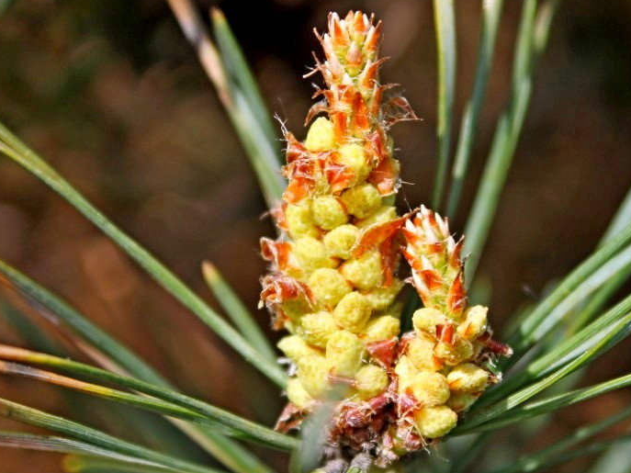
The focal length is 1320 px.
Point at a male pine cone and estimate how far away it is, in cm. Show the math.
Pixel: (363, 272)
Endpoints: (329, 19), (397, 456)
Apparent span = sqrt((397 - 329)^2 + (456 - 19)^2) = 442 px
Real span ≈ 4.0 cm
Distance from the camera = focal length * real span / apparent span = 1320 * 4.0 / 442 = 11.9 cm
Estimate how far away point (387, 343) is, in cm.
12.1
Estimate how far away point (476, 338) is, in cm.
12.0
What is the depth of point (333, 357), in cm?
12.0
